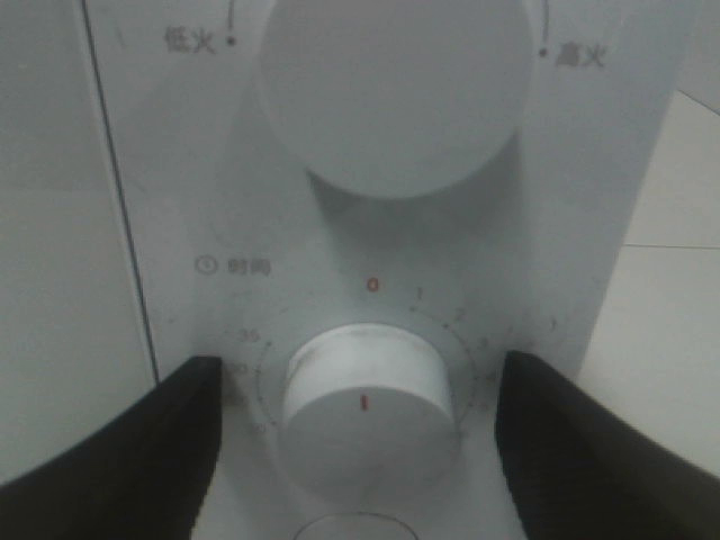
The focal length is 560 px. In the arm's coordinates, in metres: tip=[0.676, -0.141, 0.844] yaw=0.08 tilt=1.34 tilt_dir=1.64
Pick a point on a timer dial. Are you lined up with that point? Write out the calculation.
Timer dial: at (367, 410)
Where the gripper would land, going straight down: (361, 394)
Offset right in the picture ≈ 0.000 m
Offset up in the picture ≈ -0.012 m
Picture right, in the arm's axes = (cos(yaw), sin(yaw)) = (cos(0.08), sin(0.08)) = (0.997, 0.080)
Picture up, in the arm's axes = (-sin(yaw), cos(yaw)) = (-0.080, 0.997)
Move = offset right × picture right + offset up × picture up = 0.000 × (0.997, 0.080) + (-0.012) × (-0.080, 0.997) = (0.001, -0.012) m
Target = tip + move = (0.676, -0.141) + (0.001, -0.012) = (0.677, -0.153) m
Distance to move = √(0.001² + (-0.012)²) = 0.012 m
Lined up (within 0.02 m)? 0.012 < 0.02, so yes
